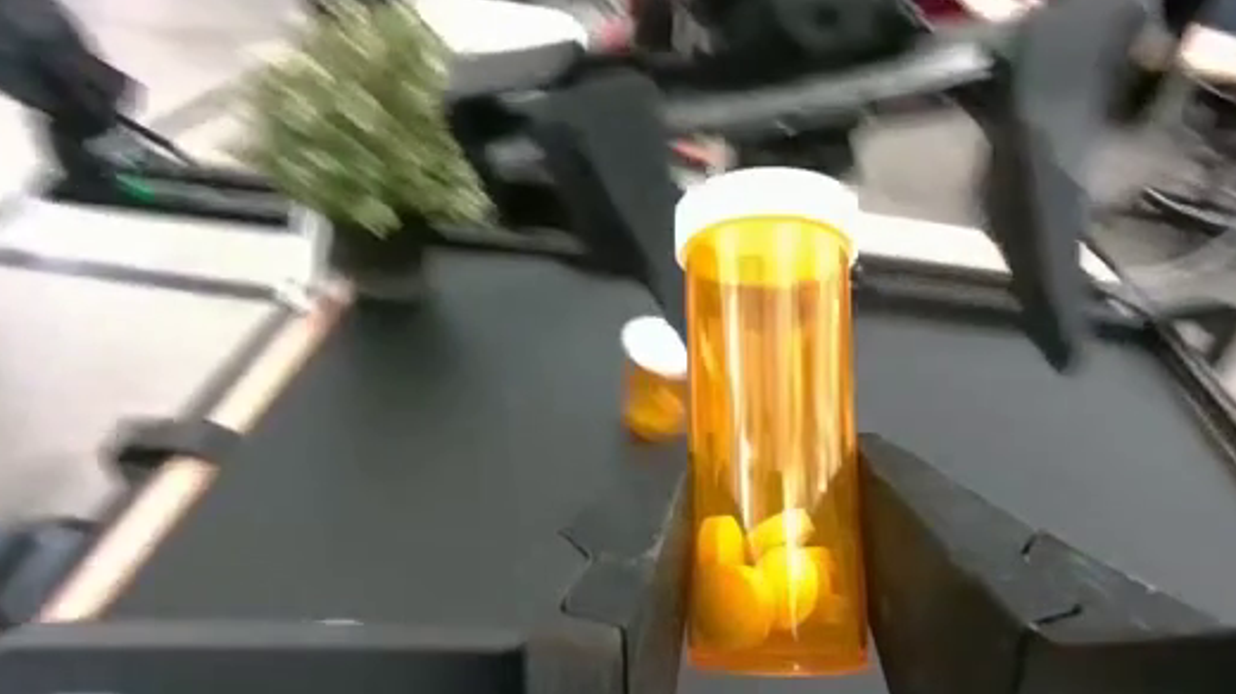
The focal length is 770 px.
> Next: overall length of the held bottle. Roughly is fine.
about 64 mm
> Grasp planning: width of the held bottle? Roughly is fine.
about 21 mm
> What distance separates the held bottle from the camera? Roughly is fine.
about 96 mm
